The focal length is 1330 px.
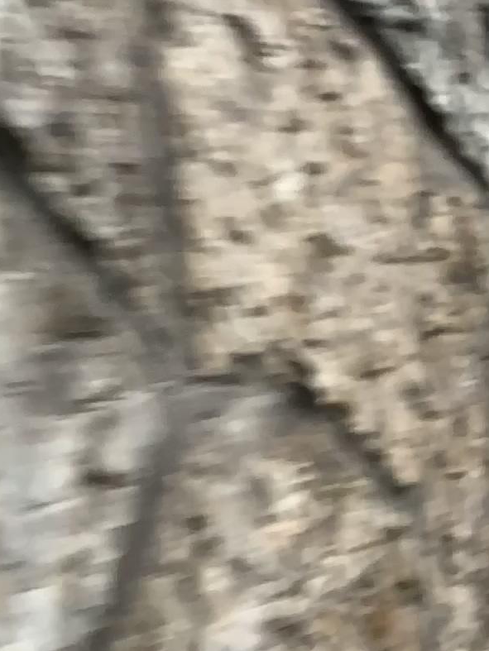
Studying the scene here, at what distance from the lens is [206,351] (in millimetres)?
771

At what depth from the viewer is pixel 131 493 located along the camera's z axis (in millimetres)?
724

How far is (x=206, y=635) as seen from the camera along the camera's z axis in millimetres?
778

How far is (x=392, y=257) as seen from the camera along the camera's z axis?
909mm

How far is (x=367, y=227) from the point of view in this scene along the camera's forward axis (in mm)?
887

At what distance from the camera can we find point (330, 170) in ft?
2.81

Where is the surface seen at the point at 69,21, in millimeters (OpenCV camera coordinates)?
(-91, -157, 678)

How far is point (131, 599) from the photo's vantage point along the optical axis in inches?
28.7

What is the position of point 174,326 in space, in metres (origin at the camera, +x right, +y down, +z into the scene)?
(-0.04, 0.00, 0.75)

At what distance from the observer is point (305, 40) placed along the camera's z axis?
0.83 metres

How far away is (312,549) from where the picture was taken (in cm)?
86
